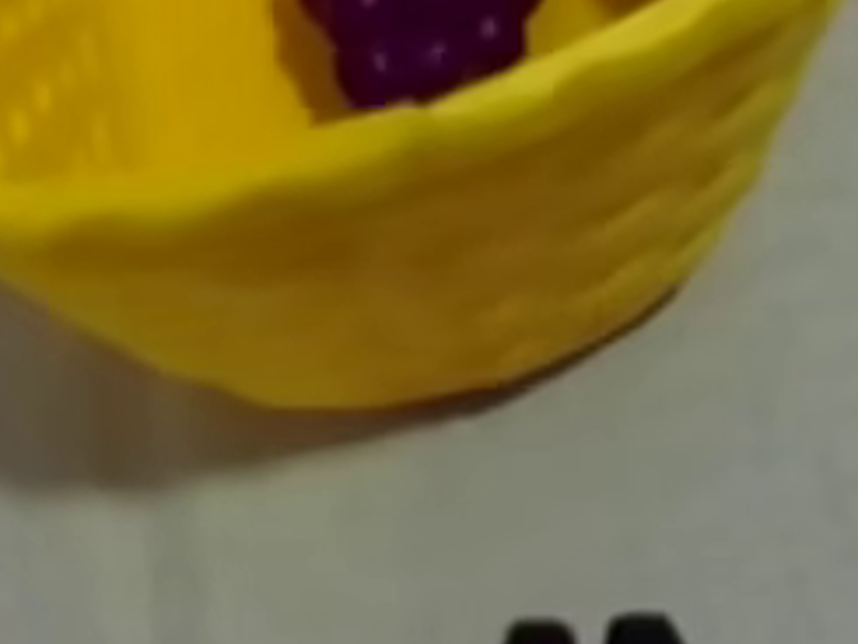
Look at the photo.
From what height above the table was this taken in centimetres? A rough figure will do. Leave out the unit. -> 27
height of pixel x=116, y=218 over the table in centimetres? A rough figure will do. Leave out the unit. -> 11
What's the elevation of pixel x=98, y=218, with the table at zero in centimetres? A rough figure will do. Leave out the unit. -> 11
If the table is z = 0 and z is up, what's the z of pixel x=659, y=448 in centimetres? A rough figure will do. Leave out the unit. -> 0
